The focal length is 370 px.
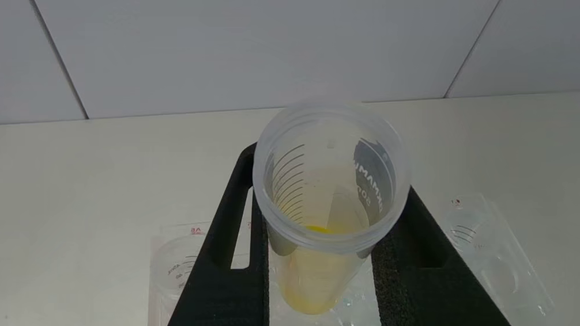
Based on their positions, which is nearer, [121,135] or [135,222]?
[135,222]

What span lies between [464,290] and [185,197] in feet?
0.992

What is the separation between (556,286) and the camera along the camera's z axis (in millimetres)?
325

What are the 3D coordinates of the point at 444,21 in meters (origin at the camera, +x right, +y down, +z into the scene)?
(0.149, -0.137, 0.360)

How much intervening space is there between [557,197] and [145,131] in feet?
1.418

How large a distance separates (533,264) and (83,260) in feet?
1.283

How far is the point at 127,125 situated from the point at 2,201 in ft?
0.423

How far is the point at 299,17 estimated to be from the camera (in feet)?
1.075

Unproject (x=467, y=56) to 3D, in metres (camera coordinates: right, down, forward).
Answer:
(0.192, -0.115, 0.406)

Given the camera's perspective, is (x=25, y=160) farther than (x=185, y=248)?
Yes

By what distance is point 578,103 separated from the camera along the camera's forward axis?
1.577 feet

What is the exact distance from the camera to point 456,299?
7.0cm

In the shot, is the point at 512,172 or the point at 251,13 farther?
the point at 512,172

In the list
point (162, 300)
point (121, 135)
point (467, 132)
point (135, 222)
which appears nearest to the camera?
point (162, 300)

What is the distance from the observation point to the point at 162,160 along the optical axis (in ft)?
1.198

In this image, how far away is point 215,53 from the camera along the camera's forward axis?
1.118ft

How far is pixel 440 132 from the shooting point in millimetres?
423

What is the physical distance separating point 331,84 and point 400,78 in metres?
0.079

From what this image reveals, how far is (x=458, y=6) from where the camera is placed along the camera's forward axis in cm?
35.0

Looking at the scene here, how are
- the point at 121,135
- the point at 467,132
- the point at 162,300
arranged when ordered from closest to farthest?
1. the point at 162,300
2. the point at 121,135
3. the point at 467,132

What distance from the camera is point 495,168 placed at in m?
0.400

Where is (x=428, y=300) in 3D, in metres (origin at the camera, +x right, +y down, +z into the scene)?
(0.026, 0.026, 0.070)

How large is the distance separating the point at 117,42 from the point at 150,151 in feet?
0.355
